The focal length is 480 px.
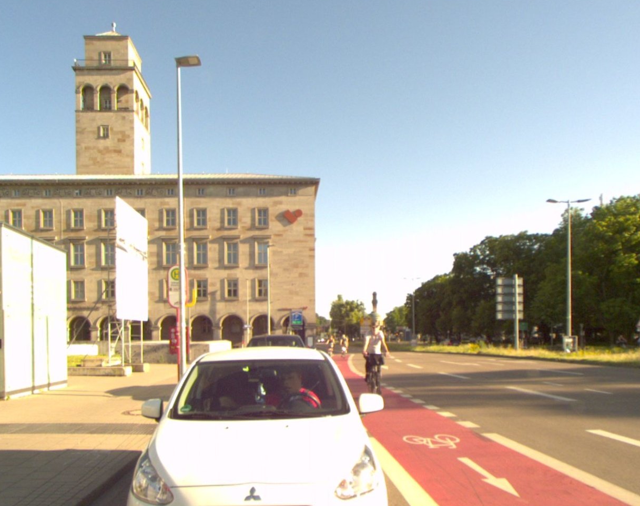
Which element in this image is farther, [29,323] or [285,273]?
[285,273]

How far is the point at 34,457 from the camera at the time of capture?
19.5 ft

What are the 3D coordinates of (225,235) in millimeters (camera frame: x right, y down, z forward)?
(-11108, -1801, 56384)

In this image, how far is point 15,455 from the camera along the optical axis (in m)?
5.96

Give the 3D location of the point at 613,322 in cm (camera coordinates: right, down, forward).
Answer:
(3299, 819, 5564)

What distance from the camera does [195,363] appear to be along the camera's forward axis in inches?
1061

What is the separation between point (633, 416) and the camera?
892 centimetres

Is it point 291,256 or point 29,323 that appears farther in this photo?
point 291,256

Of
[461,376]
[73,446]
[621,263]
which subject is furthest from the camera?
[621,263]

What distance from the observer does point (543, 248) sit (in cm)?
7507

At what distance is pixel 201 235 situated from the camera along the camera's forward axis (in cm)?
5617

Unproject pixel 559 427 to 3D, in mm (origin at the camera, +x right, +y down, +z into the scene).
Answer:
(4051, 2976, 7956)

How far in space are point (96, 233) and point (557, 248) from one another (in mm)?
63470

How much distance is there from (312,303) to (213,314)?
38.1 feet

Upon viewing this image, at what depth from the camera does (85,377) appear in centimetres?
1748

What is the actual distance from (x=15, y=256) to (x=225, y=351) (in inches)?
903

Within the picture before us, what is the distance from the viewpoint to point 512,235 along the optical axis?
78200 millimetres

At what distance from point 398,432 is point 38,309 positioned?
10295mm

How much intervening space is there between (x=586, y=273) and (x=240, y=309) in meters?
43.2

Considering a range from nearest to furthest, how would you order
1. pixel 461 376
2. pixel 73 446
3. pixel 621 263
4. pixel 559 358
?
pixel 73 446 < pixel 461 376 < pixel 559 358 < pixel 621 263

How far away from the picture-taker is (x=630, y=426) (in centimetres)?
806

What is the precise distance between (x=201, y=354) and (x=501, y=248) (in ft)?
208

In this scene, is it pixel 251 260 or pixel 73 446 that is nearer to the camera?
pixel 73 446
